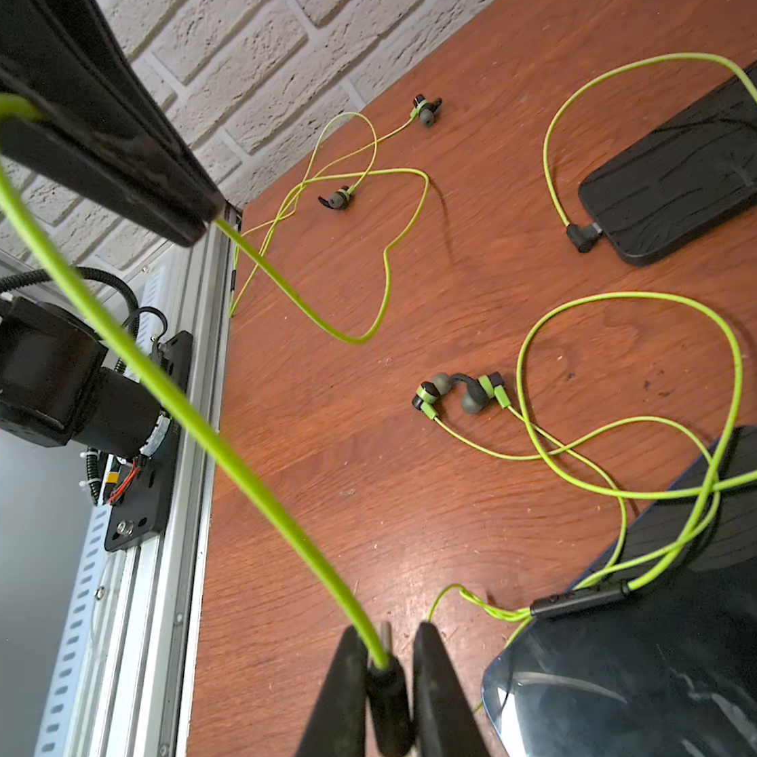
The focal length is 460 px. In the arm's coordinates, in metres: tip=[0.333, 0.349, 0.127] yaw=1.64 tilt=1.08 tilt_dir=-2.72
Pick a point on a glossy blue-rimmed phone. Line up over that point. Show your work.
Glossy blue-rimmed phone: at (752, 662)
Spot straight below the gripper: (395, 653)
Offset right in the picture: about 0.064 m
Offset up in the picture: about 0.000 m
Picture right, in the arm's axes = (cos(yaw), sin(yaw)) = (cos(1.64), sin(1.64)) = (-0.069, 0.998)
Picture up, in the arm's axes = (-sin(yaw), cos(yaw)) = (-0.998, -0.069)
Move = offset right * picture right + offset up * picture up = 0.064 * (-0.069, 0.998) + 0.000 * (-0.998, -0.069) = (-0.004, 0.064) m
New position = tip + move = (0.333, 0.349) + (-0.004, 0.064) = (0.329, 0.413) m
Distance to move = sqrt((-0.004)^2 + 0.064^2) = 0.064 m
Lined up before the move (within 0.02 m)? 0.064 >= 0.02, so no
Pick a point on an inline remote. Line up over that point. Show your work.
Inline remote: at (583, 601)
Spot straight below the gripper: (395, 653)
Offset right in the picture: about 0.019 m
Offset up in the picture: about 0.018 m
Picture right, in the arm's axes = (cos(yaw), sin(yaw)) = (cos(1.64), sin(1.64)) = (-0.069, 0.998)
Picture up, in the arm's axes = (-sin(yaw), cos(yaw)) = (-0.998, -0.069)
Move = offset right * picture right + offset up * picture up = 0.019 * (-0.069, 0.998) + 0.018 * (-0.998, -0.069) = (-0.019, 0.018) m
New position = tip + move = (0.333, 0.349) + (-0.019, 0.018) = (0.314, 0.367) m
Distance to move = sqrt((-0.019)^2 + 0.018^2) = 0.026 m
Lined up before the move (within 0.02 m)? 0.026 >= 0.02, so no
